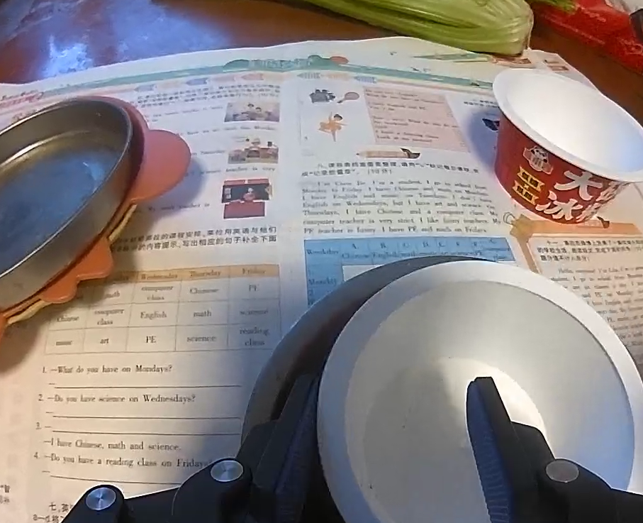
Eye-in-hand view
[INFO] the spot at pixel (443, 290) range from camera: 14.1 centimetres.
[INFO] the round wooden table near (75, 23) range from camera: 37.2 centimetres.
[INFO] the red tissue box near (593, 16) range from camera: 37.8 centimetres.
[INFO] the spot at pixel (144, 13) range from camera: 37.5 centimetres.
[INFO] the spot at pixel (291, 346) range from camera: 13.2 centimetres.
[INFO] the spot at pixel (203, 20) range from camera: 36.1 centimetres.
